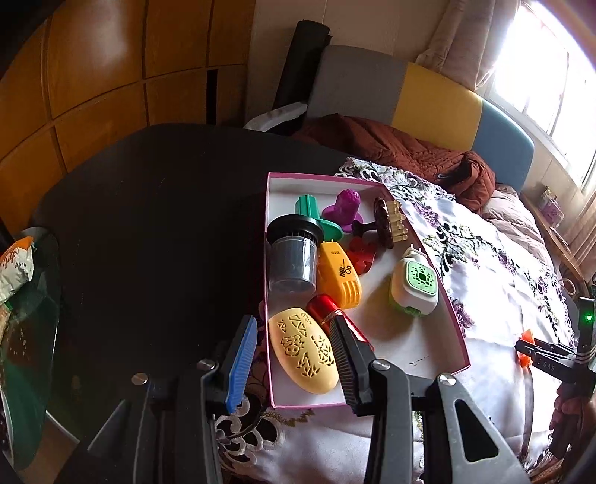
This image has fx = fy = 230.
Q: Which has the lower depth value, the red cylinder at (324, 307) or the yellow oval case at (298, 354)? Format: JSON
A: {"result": "yellow oval case"}
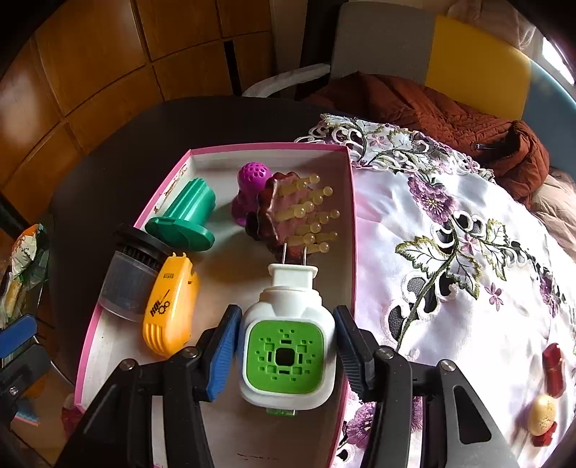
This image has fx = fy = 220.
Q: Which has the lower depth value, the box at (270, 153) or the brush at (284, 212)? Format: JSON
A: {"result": "brush"}
